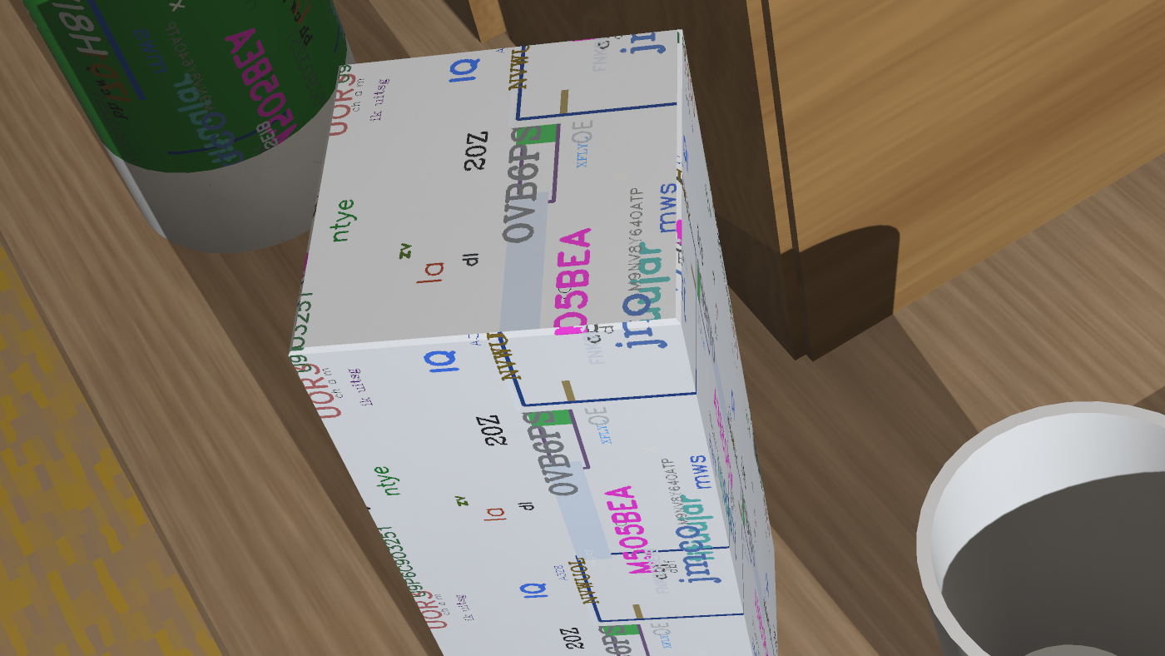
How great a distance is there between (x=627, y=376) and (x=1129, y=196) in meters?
0.286

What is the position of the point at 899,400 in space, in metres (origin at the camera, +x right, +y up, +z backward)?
(0.091, -0.021, -0.497)

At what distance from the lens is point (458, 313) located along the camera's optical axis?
291mm

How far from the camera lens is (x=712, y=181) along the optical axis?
1.622 ft

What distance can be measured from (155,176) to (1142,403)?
0.309m

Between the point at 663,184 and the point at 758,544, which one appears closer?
the point at 663,184

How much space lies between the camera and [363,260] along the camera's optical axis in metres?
0.302

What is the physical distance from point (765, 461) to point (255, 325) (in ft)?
0.572

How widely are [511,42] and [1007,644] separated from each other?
0.292 metres

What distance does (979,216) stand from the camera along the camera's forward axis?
506mm

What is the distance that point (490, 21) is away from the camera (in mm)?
612

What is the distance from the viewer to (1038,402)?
489 millimetres

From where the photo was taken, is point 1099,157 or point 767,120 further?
point 1099,157

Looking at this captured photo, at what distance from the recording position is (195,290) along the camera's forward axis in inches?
22.53

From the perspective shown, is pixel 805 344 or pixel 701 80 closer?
pixel 701 80

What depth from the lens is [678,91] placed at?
314mm

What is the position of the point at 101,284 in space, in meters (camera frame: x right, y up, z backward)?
(-0.161, 0.015, -0.582)
